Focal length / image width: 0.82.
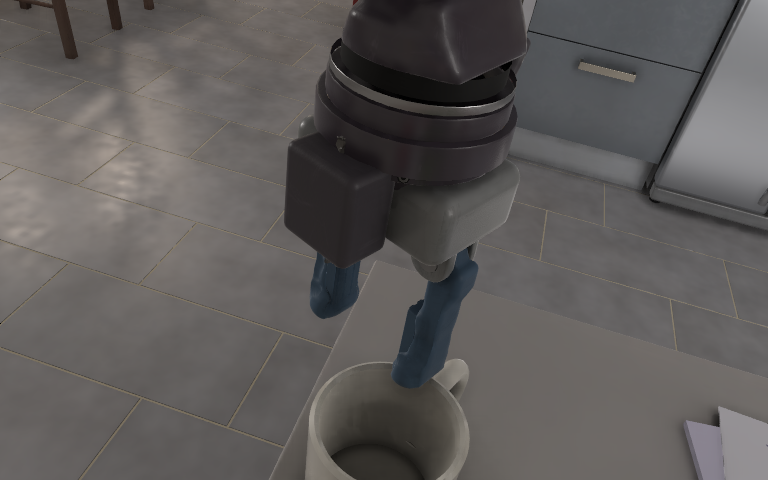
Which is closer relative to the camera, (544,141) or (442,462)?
(442,462)

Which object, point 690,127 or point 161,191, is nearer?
point 161,191

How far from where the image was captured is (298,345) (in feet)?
5.164

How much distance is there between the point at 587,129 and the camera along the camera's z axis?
2306 millimetres

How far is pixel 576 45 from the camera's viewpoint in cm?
215.2

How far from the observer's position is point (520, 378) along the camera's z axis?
0.380 meters

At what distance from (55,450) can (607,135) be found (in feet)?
6.448

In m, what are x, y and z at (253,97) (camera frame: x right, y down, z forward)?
(-0.531, -0.580, 2.575)

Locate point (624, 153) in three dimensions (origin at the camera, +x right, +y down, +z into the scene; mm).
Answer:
(881, -317, 2319)

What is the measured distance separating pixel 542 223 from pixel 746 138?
0.732 meters

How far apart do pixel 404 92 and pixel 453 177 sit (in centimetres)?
3.1

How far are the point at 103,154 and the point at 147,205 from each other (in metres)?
0.329

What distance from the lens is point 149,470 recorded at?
4.135ft

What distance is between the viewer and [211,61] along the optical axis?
278.1cm

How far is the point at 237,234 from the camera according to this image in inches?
73.95

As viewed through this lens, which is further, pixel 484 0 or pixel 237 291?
pixel 237 291

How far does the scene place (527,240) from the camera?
2.074 metres

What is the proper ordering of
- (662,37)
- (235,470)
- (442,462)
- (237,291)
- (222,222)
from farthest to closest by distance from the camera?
(662,37), (222,222), (237,291), (235,470), (442,462)

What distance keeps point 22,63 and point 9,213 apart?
101.4cm

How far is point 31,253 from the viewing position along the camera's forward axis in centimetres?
168.7

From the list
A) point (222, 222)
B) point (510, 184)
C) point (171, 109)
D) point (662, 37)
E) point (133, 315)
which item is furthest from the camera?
point (171, 109)

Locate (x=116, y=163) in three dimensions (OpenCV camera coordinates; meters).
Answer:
(-0.874, -0.250, 2.069)

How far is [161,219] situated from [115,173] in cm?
29.0
